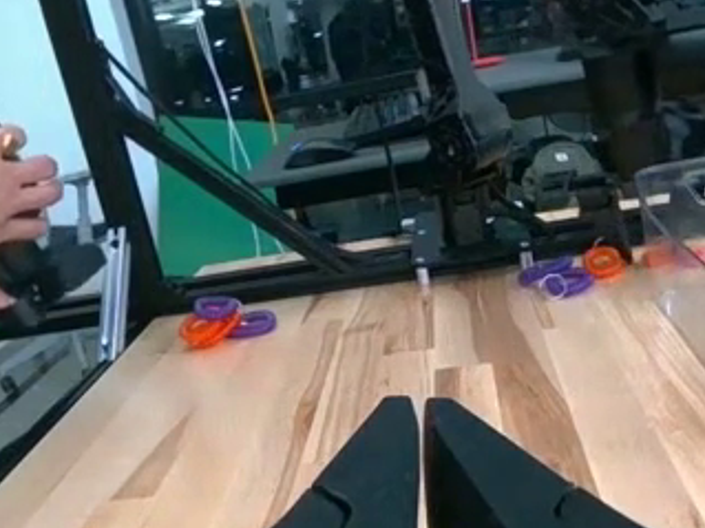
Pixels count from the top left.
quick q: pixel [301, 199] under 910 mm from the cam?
No.
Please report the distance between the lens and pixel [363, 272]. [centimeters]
Seen from the camera, pixel [363, 272] lies at a depth of 77.1 cm.
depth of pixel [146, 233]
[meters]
Pixel [146, 233] lies at roughly 0.778 m from the camera.
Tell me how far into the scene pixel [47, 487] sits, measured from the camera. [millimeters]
Measured from the camera, pixel [47, 487] is 491 mm away.
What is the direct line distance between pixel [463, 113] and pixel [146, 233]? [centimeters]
Measured point to point, pixel [463, 113] and pixel [146, 233] are 35.5 cm apart.
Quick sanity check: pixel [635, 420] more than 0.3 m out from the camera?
Yes.
